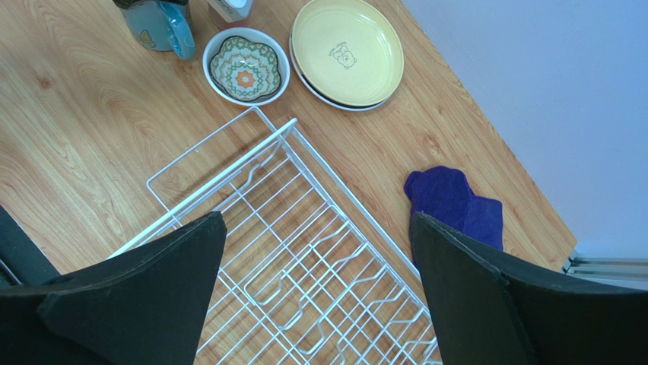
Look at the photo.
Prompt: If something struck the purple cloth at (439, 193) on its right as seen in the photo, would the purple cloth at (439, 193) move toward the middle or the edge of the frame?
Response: The middle

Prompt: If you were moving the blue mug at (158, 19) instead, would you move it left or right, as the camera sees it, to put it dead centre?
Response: Right

